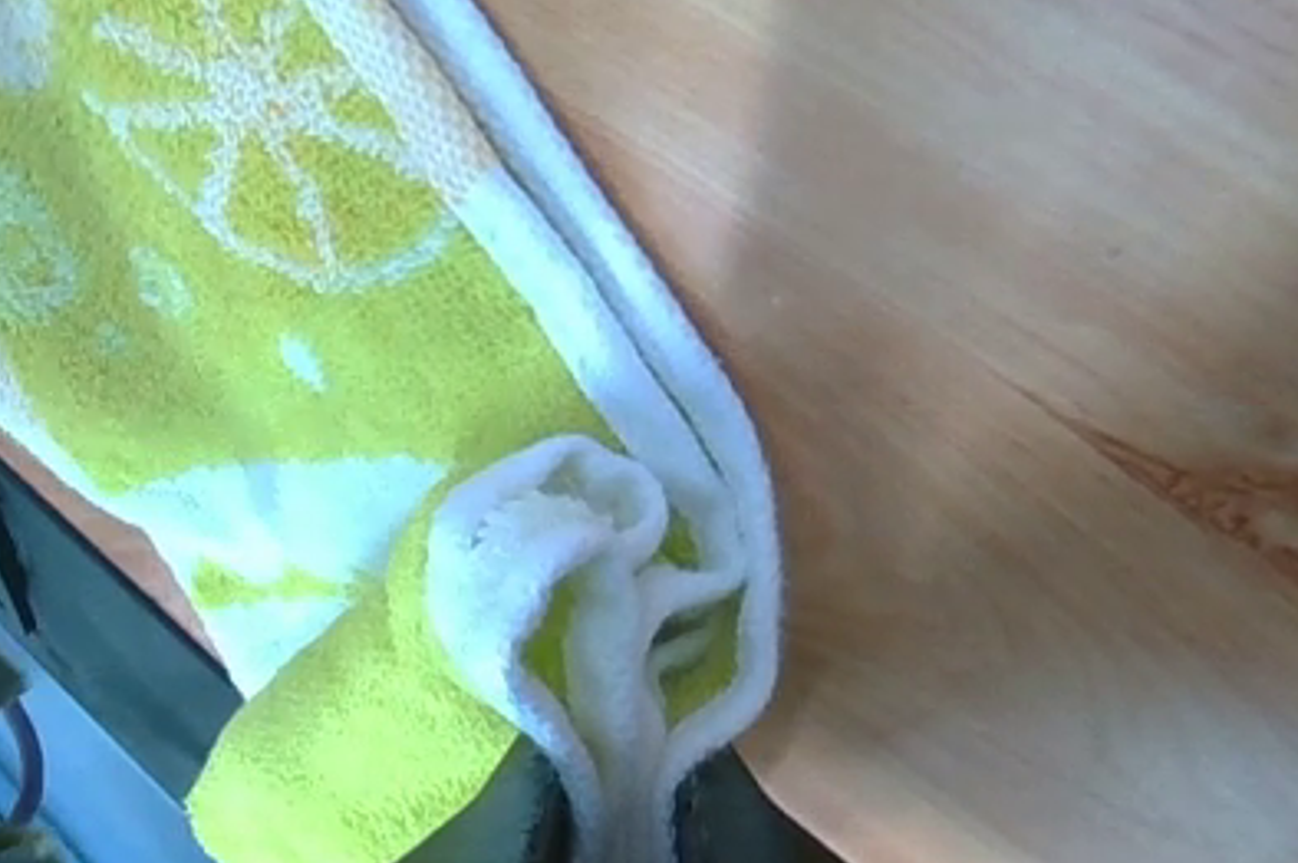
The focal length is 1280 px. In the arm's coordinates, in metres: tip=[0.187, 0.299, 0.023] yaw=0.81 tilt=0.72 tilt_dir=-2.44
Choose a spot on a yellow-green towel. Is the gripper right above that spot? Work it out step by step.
Yellow-green towel: pixel (54, 37)
Where the gripper would land: (693, 672)
Offset right in the image ~ -0.078 m
Offset up in the image ~ 0.062 m
Image right, in the arm's axes = (cos(yaw), sin(yaw)) = (cos(0.81), sin(0.81)) = (0.689, 0.724)
Image up, in the arm's axes = (-sin(yaw), cos(yaw)) = (-0.724, 0.689)
Move = offset right * image right + offset up * image up = -0.078 * (0.689, 0.724) + 0.062 * (-0.724, 0.689) = (-0.099, -0.014) m
Goal = tip + move = (0.187, 0.299) + (-0.099, -0.014) = (0.088, 0.285) m
Distance to move = sqrt((-0.099)**2 + (-0.014)**2) = 0.100 m
Lined up (within 0.02 m)? 0.100 >= 0.02, so no
